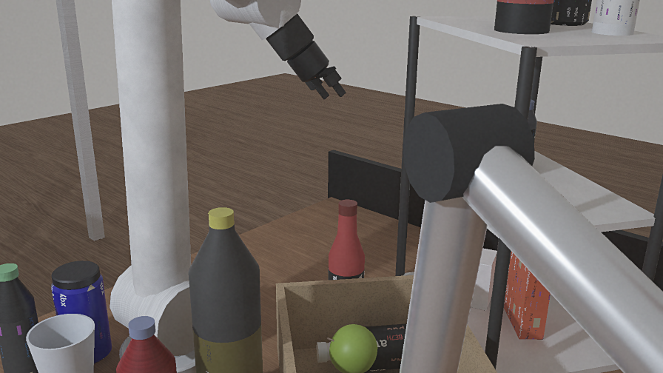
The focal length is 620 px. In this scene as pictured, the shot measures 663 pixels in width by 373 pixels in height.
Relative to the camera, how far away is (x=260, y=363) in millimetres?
818

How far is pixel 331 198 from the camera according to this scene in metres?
1.626

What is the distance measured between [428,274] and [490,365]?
409mm

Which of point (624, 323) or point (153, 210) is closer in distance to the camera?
point (624, 323)

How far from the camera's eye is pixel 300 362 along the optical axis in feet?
3.211

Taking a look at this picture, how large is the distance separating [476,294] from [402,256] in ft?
0.550

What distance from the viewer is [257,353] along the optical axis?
80.4 centimetres

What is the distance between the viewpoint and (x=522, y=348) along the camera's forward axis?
100.5 cm

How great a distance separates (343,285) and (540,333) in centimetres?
33.8

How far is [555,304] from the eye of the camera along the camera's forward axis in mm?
1132

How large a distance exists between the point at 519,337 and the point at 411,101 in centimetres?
44.0

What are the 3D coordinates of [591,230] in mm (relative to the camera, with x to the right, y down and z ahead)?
(147, 25, 352)

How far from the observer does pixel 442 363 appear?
468 millimetres

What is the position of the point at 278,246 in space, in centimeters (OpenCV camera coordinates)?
(-11.6, 13.2, 136.1)

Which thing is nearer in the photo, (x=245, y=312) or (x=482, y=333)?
(x=245, y=312)

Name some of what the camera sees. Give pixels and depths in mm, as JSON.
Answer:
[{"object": "jar", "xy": [83, 299], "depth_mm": 925}, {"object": "bottle", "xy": [226, 301], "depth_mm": 748}]

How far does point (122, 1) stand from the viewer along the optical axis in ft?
2.499

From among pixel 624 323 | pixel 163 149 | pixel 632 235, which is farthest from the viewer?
pixel 632 235
